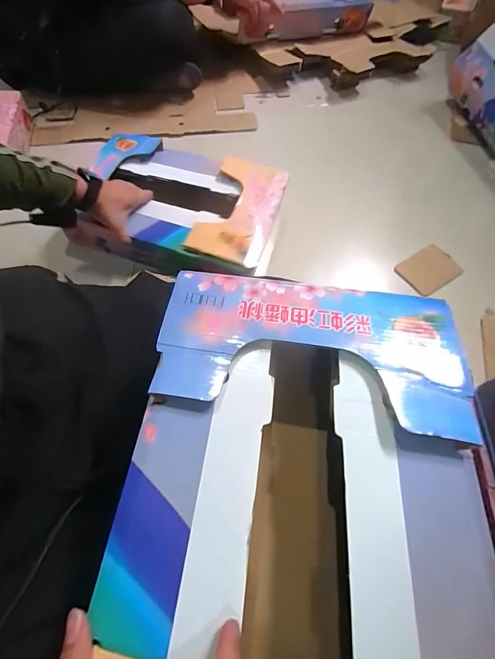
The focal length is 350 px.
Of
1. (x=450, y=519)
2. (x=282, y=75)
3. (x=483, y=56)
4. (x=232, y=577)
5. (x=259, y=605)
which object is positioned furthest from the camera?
(x=282, y=75)

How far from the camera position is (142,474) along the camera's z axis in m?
0.264

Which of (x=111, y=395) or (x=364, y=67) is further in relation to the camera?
(x=364, y=67)

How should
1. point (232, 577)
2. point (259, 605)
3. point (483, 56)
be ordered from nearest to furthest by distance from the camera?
1. point (232, 577)
2. point (259, 605)
3. point (483, 56)

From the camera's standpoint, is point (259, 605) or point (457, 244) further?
point (457, 244)

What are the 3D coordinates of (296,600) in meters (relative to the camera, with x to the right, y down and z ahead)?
(0.035, 0.210, 0.318)

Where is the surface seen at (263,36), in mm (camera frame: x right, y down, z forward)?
(46, -852, 899)

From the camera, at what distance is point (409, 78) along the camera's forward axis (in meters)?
0.995

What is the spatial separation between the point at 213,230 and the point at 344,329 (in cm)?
36.3

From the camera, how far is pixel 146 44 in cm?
80.4

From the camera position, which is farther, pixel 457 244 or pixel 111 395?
pixel 457 244

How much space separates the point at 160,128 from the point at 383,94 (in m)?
0.651

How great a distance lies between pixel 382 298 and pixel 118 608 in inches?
11.90

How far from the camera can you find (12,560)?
314 mm

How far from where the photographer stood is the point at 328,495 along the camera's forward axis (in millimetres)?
351

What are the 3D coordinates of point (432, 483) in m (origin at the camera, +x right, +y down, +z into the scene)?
(0.123, 0.101, 0.272)

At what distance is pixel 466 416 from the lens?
279mm

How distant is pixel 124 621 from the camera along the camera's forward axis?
229mm

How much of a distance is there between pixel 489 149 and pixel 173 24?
2.714 ft

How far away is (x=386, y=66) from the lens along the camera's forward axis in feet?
3.144

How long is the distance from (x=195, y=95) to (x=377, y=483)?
104.0cm

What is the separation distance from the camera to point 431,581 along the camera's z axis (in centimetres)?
25.4
